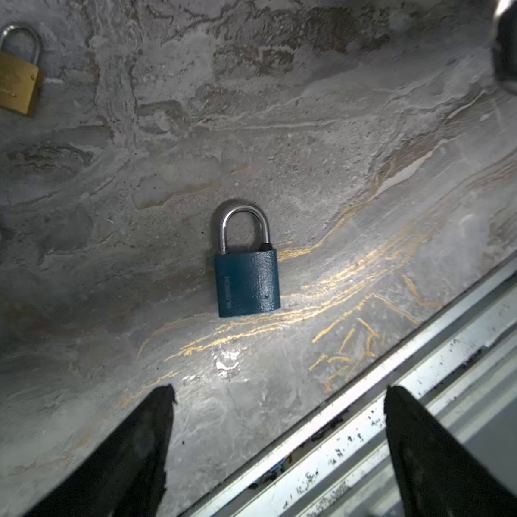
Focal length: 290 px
left-right and up-down from the gripper axis to the brass padlock at (8, 81): Left by 13.5cm, up by 9.0cm
the blue lock at (246, 272) horizontal side vs hand: Left
remaining gripper advance to the blue lock at (246, 272): 8.3cm
